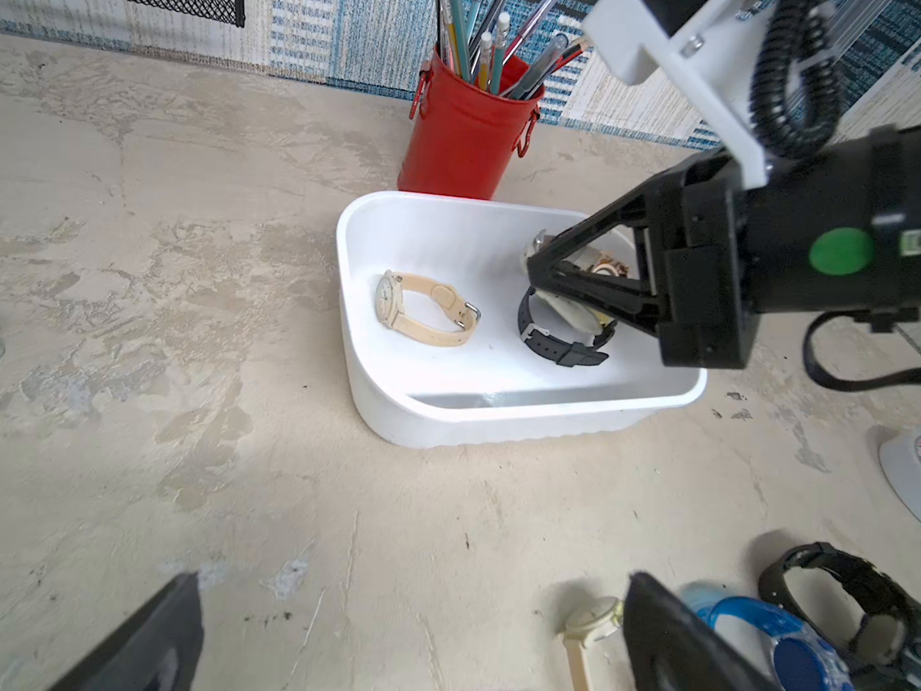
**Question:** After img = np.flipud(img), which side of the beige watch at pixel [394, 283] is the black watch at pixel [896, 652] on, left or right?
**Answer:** right

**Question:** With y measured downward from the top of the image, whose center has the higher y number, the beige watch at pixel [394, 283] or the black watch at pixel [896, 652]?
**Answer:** the black watch

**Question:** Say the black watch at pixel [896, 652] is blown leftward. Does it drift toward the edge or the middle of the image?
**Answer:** the middle

